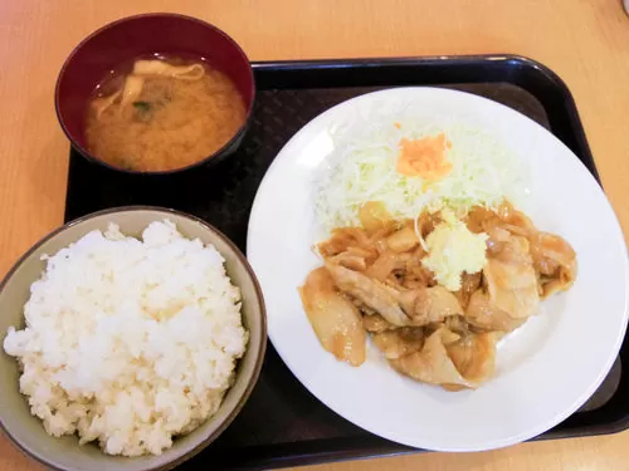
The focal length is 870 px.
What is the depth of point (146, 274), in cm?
44.4
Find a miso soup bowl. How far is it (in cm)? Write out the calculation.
Position in the image: (137, 45)
Endpoints: (57, 83), (245, 55)
Size in the image = √((245 − 57)² + (83 − 55)²) = 190 px
Actual size ≈ 11.4 cm
Depth = focal length × actual size / size in the image = 870 × 11.4 / 190 = 52.2 cm
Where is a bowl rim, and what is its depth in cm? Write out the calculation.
Position in the image: (165, 172)
Endpoints: (54, 94), (253, 97)
Size in the image = √((253 − 54)² + (97 − 94)²) = 199 px
Actual size ≈ 11.1 cm
Depth = focal length × actual size / size in the image = 870 × 11.1 / 199 = 48.5 cm
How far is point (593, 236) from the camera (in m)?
0.519
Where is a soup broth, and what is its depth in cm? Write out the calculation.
Position in the image: (162, 114)
Endpoints: (86, 128), (243, 101)
Size in the image = √((243 − 86)² + (128 − 101)²) = 159 px
Actual size ≈ 9.5 cm
Depth = focal length × actual size / size in the image = 870 × 9.5 / 159 = 52.0 cm
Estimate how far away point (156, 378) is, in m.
0.426
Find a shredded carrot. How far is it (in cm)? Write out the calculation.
Position in the image: (424, 157)
Endpoints: (398, 161), (444, 155)
Size in the image = √((444 − 398)² + (161 − 155)²) = 46 px
Actual size ≈ 3.0 cm
Depth = focal length × actual size / size in the image = 870 × 3.0 / 46 = 56.7 cm
